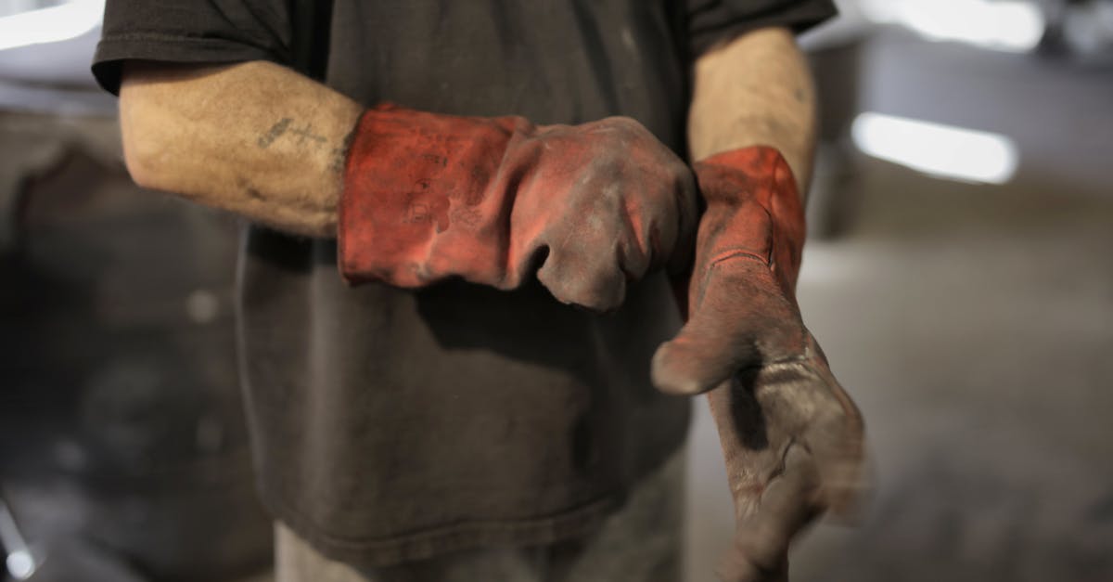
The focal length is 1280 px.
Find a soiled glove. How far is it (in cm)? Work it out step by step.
Pixel: (511, 203)
Opposite edges: (340, 200), (695, 213)
Size in pixels = sqrt((695 - 340)^2 + (213 - 200)^2) = 355 px
Actual size: about 25.0 cm
Distance = focal length * actual size / size in pixels = 1280 * 25.0 / 355 = 90.1 cm
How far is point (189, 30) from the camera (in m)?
0.889
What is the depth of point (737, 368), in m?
0.781
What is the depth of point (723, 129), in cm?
106.7
